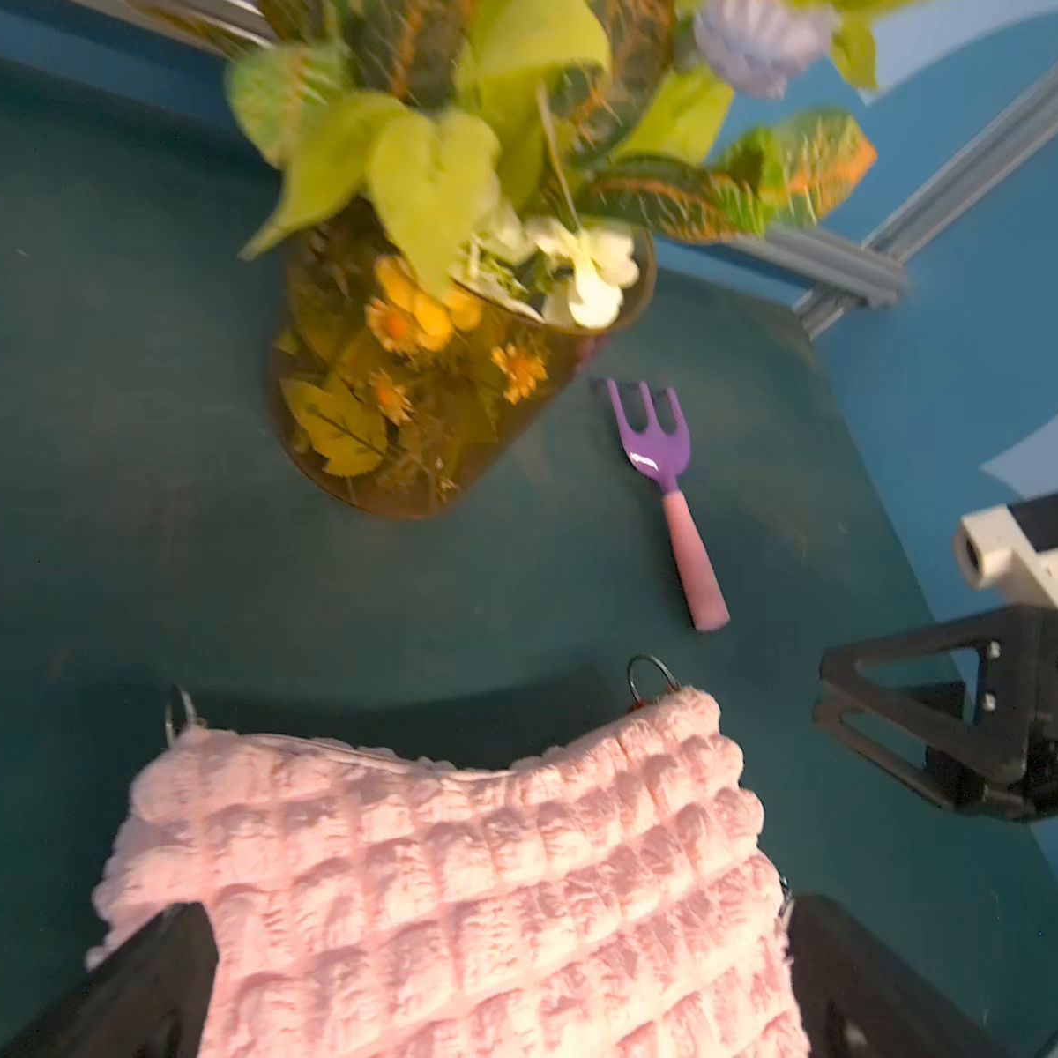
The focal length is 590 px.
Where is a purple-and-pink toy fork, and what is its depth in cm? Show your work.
Pixel: (656, 450)
Edge pixels: (641, 382), (704, 630)
Size in pixels = √((704 − 641)² + (630 − 382)²) = 256 px
Real size ≈ 19.1 cm
Distance = focal length × real size / size in pixels = 590 × 19.1 / 256 = 44.0 cm
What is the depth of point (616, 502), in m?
0.45
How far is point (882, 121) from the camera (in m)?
0.53
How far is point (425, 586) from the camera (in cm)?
34.7
